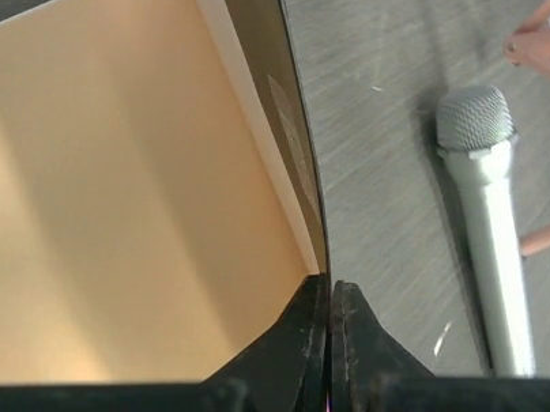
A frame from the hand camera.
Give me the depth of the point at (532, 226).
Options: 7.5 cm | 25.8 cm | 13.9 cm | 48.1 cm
48.1 cm

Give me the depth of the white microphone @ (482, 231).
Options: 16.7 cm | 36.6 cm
36.6 cm

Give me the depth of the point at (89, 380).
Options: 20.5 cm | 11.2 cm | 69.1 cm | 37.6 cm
20.5 cm

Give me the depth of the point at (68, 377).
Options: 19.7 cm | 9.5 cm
19.7 cm

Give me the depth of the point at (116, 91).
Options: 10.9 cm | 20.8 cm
20.8 cm

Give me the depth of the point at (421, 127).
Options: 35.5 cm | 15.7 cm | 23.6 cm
35.5 cm

